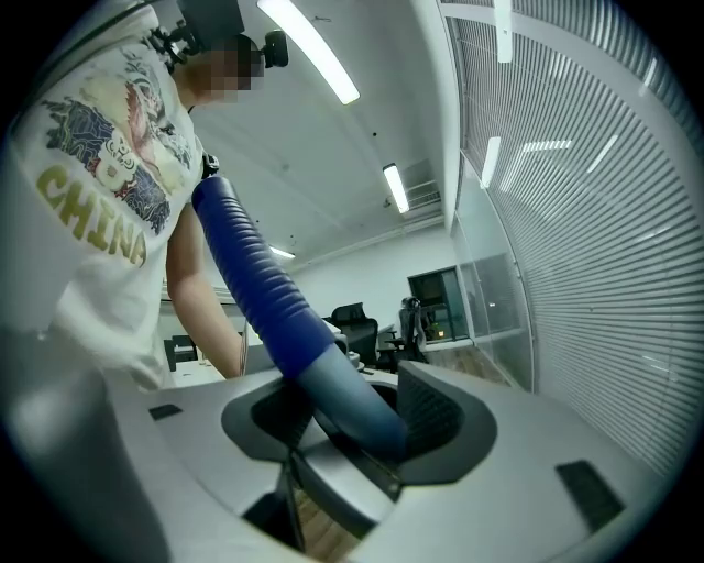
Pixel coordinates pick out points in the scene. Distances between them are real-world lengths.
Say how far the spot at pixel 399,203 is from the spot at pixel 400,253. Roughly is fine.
Roughly 160 centimetres in a straight line.
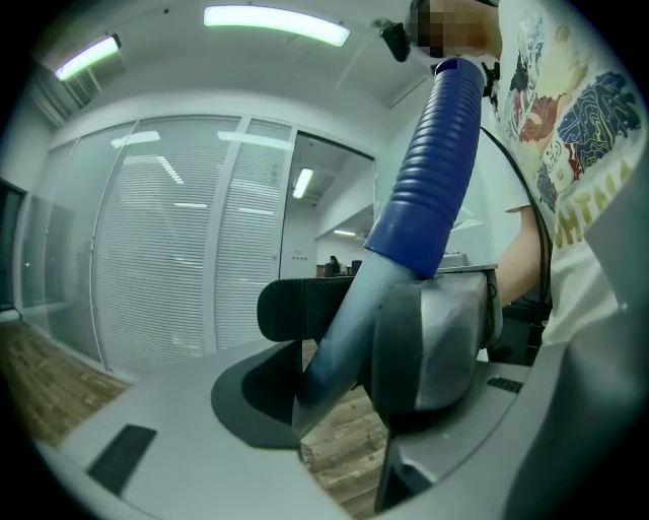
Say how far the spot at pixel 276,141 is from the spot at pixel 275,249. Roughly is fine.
Roughly 99 centimetres in a straight line.
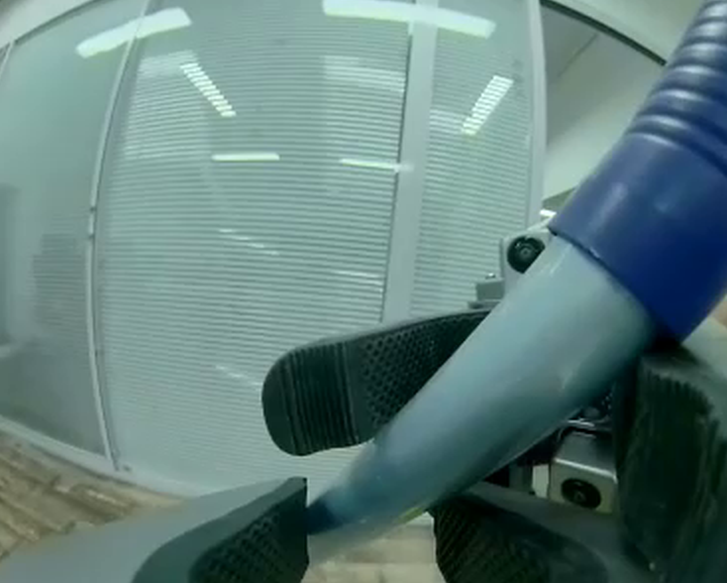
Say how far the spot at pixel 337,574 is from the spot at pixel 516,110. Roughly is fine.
Roughly 190 centimetres in a straight line.
